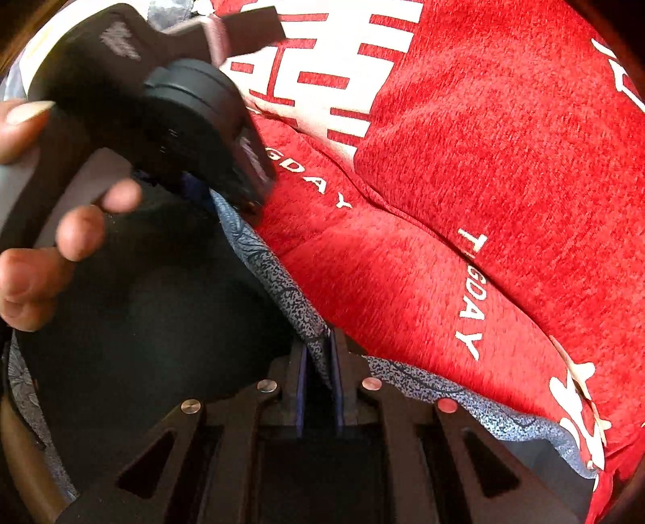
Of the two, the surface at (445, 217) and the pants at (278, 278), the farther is the surface at (445, 217).
